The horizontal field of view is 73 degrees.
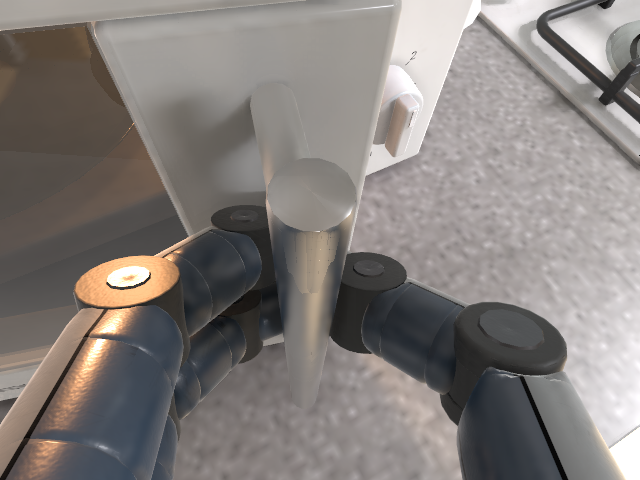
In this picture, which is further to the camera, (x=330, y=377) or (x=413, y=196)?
(x=413, y=196)

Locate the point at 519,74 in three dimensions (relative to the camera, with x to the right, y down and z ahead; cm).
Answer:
(18.6, -15.4, 39.9)

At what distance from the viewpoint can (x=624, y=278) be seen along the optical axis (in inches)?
11.93

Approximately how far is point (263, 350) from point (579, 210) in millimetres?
259

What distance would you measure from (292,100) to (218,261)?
3.6 cm

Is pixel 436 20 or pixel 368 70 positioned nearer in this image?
pixel 368 70

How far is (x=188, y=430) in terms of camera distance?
246mm

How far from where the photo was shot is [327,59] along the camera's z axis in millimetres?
84

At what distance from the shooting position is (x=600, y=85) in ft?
1.215

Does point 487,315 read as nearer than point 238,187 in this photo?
Yes

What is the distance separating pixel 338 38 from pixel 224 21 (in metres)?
0.021

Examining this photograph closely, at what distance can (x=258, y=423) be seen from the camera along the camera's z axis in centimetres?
24.9

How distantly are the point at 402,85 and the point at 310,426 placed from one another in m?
0.196

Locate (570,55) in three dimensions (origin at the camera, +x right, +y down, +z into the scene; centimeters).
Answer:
(22.5, -16.5, 38.5)

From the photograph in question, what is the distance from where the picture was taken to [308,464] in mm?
240

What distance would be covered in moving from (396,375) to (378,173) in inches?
6.09

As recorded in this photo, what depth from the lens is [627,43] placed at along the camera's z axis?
412 millimetres

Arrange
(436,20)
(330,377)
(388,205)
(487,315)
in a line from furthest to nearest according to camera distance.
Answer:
1. (388,205)
2. (330,377)
3. (436,20)
4. (487,315)

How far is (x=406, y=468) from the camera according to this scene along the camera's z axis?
24.1 cm

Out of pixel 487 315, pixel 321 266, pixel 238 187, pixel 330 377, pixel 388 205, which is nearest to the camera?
pixel 321 266

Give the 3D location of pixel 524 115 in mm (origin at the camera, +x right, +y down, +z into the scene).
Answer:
(179, -109, 375)

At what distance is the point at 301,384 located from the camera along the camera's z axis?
0.474 ft

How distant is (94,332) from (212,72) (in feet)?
0.166
